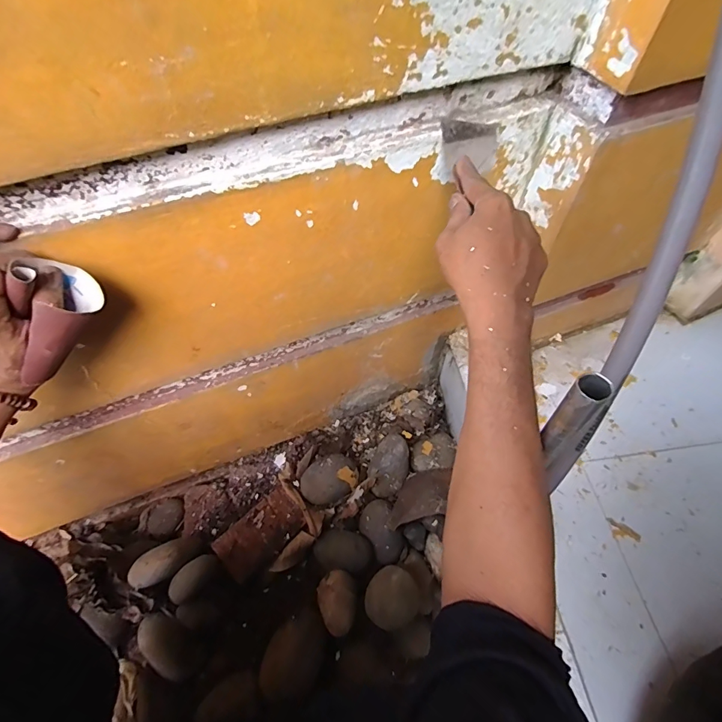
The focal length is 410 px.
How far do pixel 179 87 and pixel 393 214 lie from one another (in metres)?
0.250

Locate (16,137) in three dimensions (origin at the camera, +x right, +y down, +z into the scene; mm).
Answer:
(-246, -160, 295)

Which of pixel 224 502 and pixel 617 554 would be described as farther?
pixel 224 502

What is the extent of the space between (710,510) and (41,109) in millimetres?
844

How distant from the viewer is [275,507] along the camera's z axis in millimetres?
739

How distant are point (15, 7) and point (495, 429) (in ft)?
1.350

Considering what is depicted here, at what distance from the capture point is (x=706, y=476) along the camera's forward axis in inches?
23.40

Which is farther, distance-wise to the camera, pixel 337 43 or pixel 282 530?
pixel 282 530

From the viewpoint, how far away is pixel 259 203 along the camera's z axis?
0.410 metres

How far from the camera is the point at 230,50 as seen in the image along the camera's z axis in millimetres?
303

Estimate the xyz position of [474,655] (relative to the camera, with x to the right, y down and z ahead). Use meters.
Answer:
(0.073, 0.188, 0.264)

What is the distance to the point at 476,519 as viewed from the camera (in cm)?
31.3

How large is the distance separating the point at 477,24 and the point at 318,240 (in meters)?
0.243

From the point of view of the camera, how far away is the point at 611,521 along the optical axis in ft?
1.868

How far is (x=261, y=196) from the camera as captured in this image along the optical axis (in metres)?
0.404

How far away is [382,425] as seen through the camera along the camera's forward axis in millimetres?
845

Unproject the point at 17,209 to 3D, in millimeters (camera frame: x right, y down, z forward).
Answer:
(-289, -127, 347)

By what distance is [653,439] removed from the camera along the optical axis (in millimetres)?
632

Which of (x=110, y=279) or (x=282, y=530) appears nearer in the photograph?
(x=110, y=279)

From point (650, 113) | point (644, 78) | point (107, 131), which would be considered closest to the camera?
point (107, 131)

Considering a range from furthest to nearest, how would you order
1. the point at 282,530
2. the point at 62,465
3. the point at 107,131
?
1. the point at 282,530
2. the point at 62,465
3. the point at 107,131

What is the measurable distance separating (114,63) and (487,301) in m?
0.313

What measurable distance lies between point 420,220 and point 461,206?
0.411ft
